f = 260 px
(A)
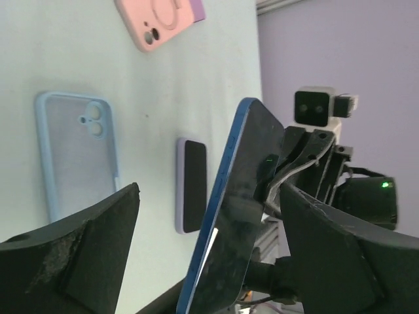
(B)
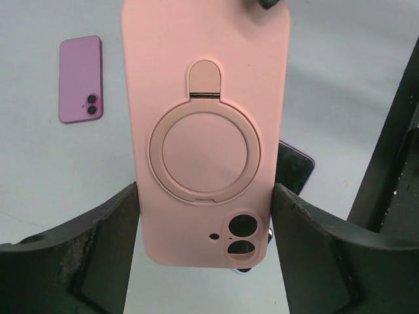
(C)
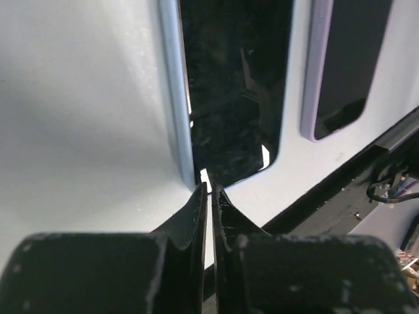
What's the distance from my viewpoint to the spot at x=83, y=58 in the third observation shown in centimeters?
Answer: 10.2
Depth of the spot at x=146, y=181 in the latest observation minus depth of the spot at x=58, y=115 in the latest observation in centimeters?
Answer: 3.9
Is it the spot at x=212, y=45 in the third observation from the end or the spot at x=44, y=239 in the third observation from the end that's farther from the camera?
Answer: spot at x=212, y=45 in the third observation from the end
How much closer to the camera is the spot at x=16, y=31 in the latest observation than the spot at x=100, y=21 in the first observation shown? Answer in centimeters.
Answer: 19.8
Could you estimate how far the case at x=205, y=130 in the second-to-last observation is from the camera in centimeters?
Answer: 12.5
